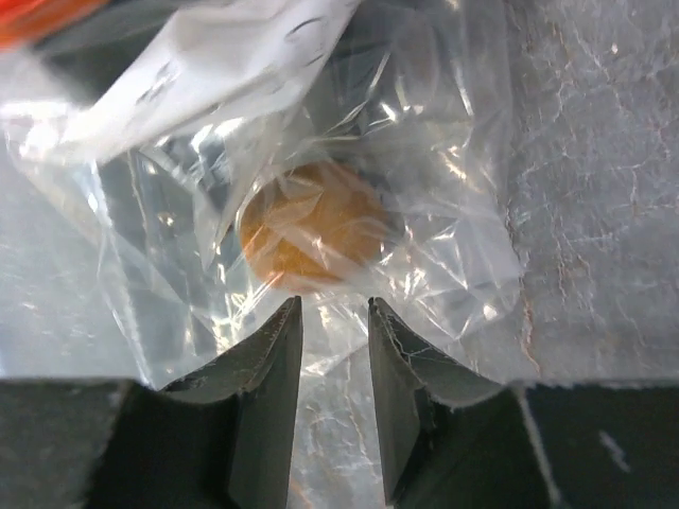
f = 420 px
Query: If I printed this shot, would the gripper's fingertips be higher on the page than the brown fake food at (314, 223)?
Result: No.
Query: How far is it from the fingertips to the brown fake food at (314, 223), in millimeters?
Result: 45 mm.
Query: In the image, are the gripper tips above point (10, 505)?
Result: Yes.
